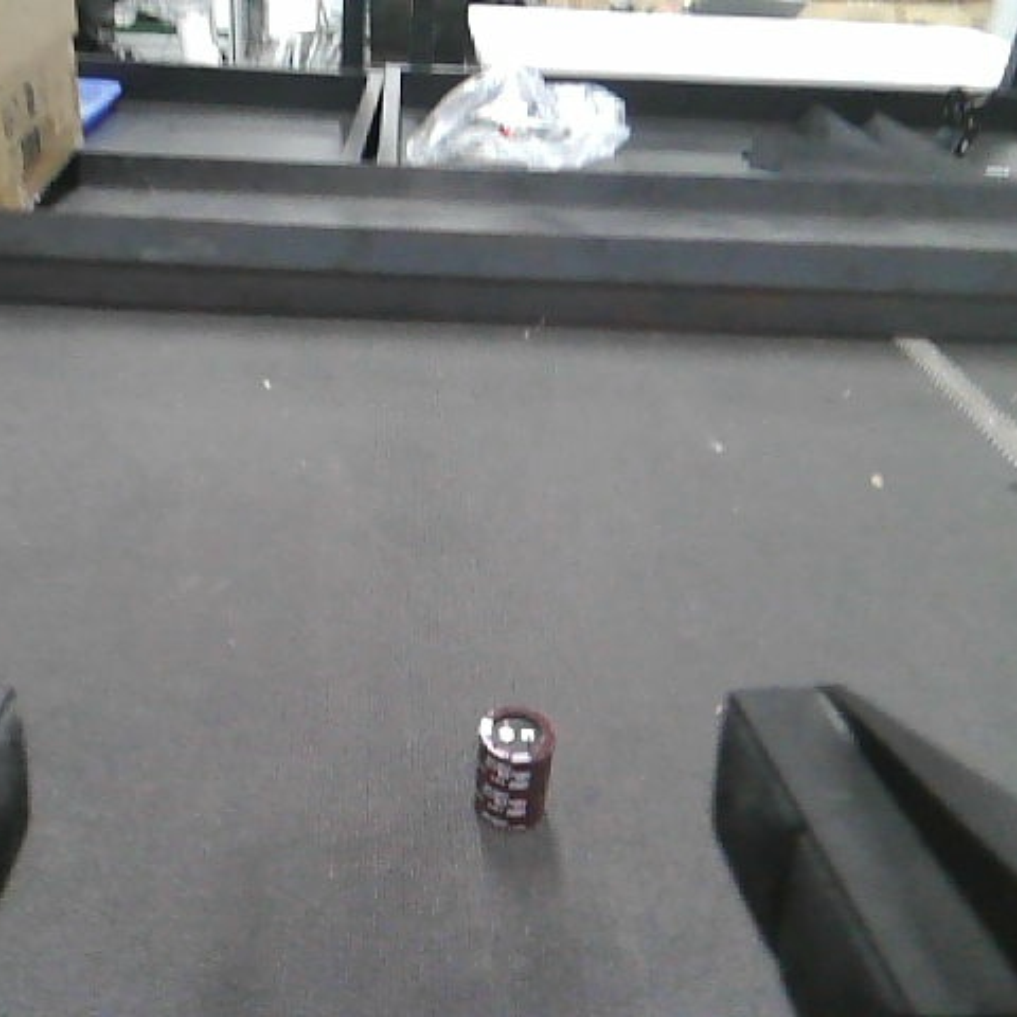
Q: Roughly how long would you say the cylindrical capacitor at (515, 740) is in meters?
A: It's about 0.048 metres long.
Q: Not the length, the width: how wide is the cylindrical capacitor at (515, 740) in meters?
A: Just about 0.028 metres.
Q: Checking: how far is the cylindrical capacitor at (515, 740) from the plastic bag at (503, 117) in meters?
A: I get 1.167 metres.
